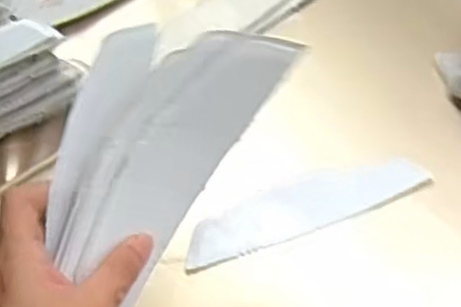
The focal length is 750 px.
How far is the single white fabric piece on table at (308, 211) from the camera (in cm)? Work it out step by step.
Edge pixels: (185, 258), (428, 171)
True size ≈ 19.1 cm
Size in pixels = √((428 - 185)² + (258 - 171)²) = 258 px
Depth = focal length · true size / size in pixels = 750 · 19.1 / 258 = 55.5 cm
